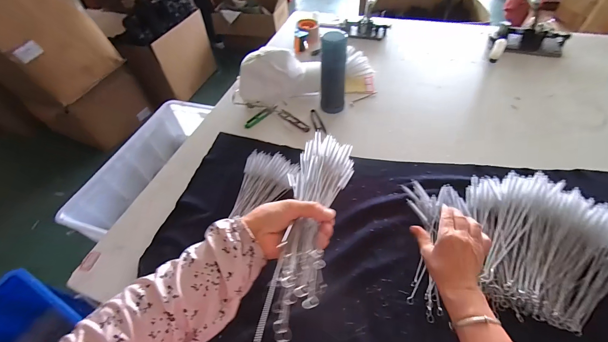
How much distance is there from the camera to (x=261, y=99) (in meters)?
0.773

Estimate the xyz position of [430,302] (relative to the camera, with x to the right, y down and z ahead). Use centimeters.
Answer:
(20.1, 21.1, 44.3)

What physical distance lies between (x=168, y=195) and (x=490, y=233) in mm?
632

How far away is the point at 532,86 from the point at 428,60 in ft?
0.961

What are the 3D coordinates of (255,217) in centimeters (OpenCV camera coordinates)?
(-5.6, 5.3, 31.9)

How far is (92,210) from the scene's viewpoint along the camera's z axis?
890mm

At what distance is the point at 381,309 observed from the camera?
17.56 inches

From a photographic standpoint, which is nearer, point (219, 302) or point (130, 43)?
point (219, 302)

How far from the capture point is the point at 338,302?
1.475ft

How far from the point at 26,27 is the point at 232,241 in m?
1.449

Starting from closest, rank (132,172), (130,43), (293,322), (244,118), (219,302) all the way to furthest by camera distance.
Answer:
(219,302)
(293,322)
(244,118)
(132,172)
(130,43)

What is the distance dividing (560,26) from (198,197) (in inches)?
81.75

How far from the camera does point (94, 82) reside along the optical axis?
4.430ft

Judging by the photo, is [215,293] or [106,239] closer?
[215,293]

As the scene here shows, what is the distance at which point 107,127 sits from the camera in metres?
1.480

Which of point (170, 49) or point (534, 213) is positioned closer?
point (534, 213)

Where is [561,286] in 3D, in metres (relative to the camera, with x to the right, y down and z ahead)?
(0.392, 0.177, 0.424)

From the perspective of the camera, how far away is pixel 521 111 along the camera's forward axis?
2.347 feet

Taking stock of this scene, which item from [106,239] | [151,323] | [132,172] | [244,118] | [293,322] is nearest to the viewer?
[151,323]

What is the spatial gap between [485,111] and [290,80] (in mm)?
525

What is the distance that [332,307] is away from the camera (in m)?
0.444

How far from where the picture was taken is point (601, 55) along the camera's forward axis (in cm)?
90.9

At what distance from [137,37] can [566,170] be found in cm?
177.4
